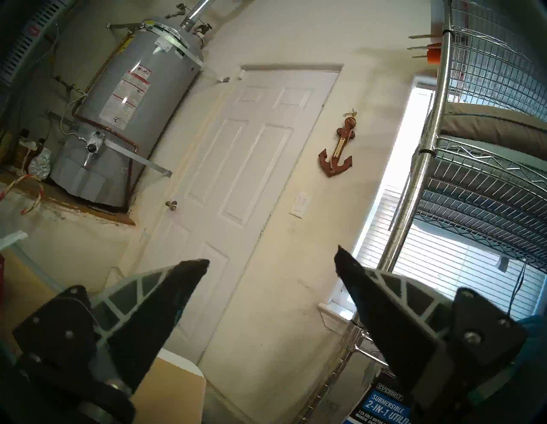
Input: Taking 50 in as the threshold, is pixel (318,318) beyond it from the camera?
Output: nope
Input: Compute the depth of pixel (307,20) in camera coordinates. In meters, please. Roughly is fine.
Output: Close to 1.37 m.
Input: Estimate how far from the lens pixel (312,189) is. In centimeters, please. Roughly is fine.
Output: Its depth is about 99 cm.
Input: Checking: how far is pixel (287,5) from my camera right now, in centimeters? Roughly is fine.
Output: Around 156 cm.
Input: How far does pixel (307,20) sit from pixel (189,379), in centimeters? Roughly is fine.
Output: Approximately 209 cm.
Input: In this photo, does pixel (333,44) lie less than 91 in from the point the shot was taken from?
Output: yep
